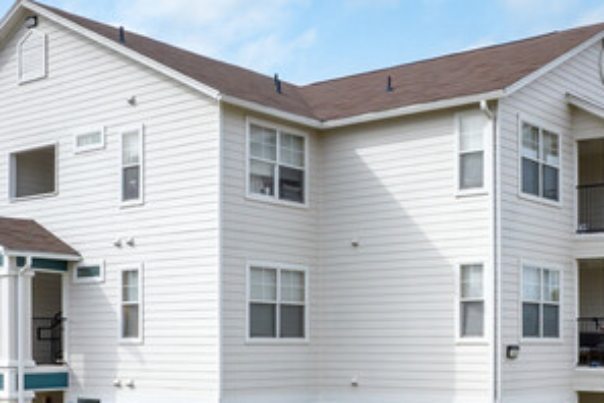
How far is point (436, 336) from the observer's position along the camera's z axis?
16.9 m

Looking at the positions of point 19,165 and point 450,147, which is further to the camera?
point 19,165

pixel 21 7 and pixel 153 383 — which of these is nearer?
pixel 153 383

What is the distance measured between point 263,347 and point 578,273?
7280mm

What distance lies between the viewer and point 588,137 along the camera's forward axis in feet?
61.9

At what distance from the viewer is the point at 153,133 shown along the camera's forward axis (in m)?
18.2

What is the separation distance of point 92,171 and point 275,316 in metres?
5.12

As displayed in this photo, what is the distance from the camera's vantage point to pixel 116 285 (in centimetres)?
1844

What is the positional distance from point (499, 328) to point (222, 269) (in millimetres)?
5236

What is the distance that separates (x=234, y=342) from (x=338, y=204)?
12.6 feet

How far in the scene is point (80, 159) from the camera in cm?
1964

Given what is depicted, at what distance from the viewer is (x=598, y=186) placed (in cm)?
1936

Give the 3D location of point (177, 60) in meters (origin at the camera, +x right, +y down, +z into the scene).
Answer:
(-2.60, -2.95, 19.36)

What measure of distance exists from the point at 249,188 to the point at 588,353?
8245mm

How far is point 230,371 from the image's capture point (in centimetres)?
1655

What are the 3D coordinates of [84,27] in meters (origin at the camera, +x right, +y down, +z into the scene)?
(-4.59, -3.65, 19.59)

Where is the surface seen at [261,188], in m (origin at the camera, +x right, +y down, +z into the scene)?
(-0.79, -0.24, 17.83)

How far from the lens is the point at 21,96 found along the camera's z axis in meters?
21.0

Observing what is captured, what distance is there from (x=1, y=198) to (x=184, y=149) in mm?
6121

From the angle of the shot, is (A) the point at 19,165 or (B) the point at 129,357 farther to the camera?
(A) the point at 19,165

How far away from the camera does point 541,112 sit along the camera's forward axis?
1805cm
